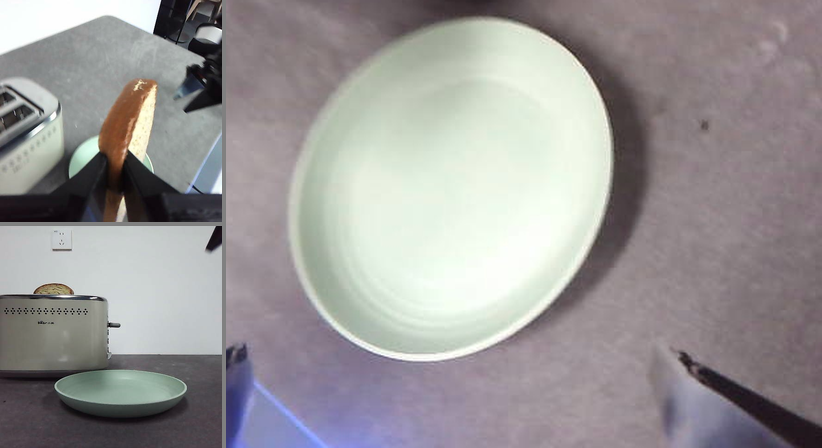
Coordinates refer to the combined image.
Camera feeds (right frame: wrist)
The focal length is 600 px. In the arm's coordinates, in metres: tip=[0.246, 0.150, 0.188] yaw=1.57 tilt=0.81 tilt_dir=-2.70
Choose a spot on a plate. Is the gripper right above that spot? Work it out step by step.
Plate: pixel (451, 187)
Spot straight below the gripper: (604, 415)
Offset right in the image ≈ -0.077 m
Offset up in the image ≈ 0.129 m
Image right, in the arm's axes = (cos(yaw), sin(yaw)) = (cos(1.57), sin(1.57)) = (0.001, 1.000)
Image up, in the arm's axes = (-sin(yaw), cos(yaw)) = (-1.000, 0.001)
Move = offset right · image right + offset up · image up = -0.077 · (0.001, 1.000) + 0.129 · (-1.000, 0.001) = (-0.129, -0.077) m
Goal = tip + move = (0.246, 0.150) + (-0.129, -0.077) = (0.117, 0.073) m
Distance to move = √((-0.129)² + (-0.077)²) = 0.150 m
Lined up (within 0.02 m)? 0.150 ≥ 0.02, so no
